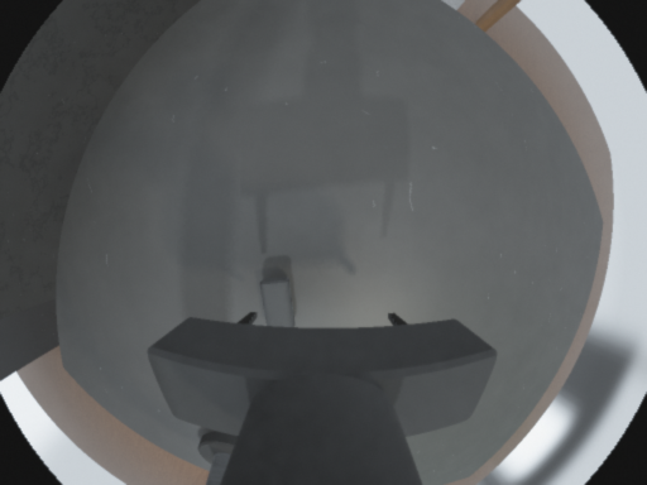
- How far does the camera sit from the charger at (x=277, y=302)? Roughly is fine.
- About 17 cm
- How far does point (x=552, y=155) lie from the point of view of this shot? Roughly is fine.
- About 22 cm
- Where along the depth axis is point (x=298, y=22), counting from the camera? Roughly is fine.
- About 16 cm
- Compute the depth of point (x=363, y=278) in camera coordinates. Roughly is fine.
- About 19 cm
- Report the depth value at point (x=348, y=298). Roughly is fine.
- About 19 cm
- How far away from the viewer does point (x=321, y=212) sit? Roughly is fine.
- About 18 cm
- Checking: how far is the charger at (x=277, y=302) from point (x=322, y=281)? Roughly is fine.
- About 4 cm
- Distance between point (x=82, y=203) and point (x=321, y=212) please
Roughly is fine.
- About 29 cm
